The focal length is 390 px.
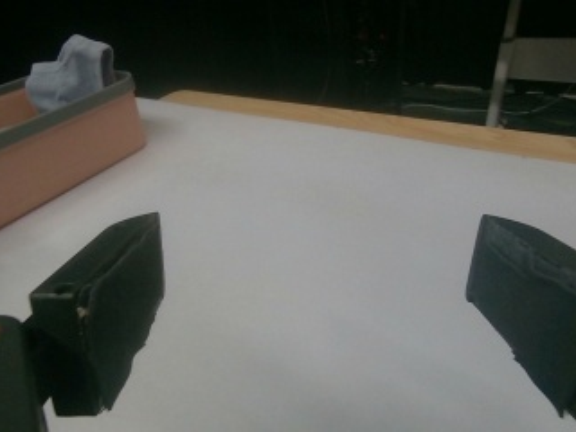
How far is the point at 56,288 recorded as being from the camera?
0.202 feet

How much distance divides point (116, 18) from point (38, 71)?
758mm

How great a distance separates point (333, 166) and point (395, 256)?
14.4cm

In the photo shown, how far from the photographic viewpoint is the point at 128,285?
0.075m

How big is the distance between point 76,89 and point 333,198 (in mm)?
360

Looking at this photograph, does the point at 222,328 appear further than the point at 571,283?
Yes

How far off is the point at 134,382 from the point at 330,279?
0.142 m

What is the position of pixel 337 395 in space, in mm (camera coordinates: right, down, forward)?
(26, 96, 211)

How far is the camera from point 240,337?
24.8 centimetres

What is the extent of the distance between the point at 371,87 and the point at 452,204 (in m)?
1.525

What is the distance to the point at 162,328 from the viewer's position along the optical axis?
26.1 centimetres

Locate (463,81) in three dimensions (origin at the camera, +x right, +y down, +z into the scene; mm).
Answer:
(857, -656, 1929)

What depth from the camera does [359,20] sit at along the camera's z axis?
154.9 cm

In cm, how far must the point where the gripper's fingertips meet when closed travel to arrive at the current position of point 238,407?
14.2

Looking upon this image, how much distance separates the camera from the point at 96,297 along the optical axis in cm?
6.4

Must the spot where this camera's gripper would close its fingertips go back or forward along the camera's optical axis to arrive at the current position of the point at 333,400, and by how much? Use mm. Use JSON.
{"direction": "forward", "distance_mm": 96}

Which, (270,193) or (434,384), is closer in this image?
(434,384)

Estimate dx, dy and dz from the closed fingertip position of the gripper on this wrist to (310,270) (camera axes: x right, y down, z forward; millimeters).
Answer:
(11, 34, 175)

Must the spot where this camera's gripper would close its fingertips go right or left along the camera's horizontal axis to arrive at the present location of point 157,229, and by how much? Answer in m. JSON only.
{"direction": "left", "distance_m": 0.036}

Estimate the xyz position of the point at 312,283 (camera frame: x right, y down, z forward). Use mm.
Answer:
(17, 48, 278)

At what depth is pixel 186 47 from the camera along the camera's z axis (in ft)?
4.337

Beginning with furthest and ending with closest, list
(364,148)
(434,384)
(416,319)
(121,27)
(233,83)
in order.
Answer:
(233,83), (121,27), (364,148), (416,319), (434,384)

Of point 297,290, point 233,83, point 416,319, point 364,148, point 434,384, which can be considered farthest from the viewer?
point 233,83

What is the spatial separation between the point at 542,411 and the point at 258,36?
5.108 feet

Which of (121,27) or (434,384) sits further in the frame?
(121,27)

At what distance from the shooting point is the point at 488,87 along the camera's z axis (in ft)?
6.298

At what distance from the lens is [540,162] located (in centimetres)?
36.4
